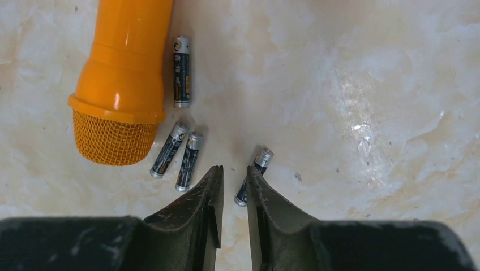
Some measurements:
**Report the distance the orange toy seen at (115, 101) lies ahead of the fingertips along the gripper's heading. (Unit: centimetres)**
1.0 centimetres

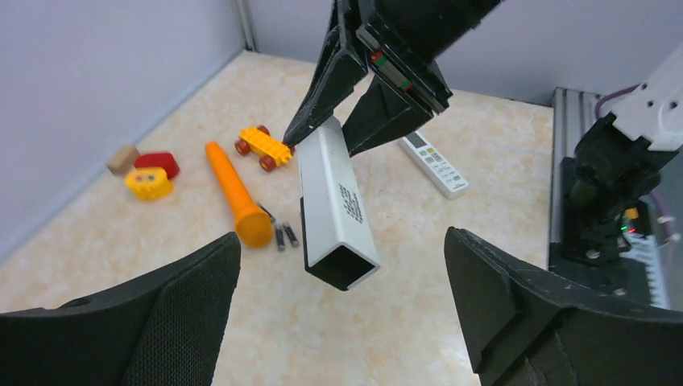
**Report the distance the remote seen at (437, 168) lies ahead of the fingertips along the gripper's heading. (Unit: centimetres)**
30.3 centimetres

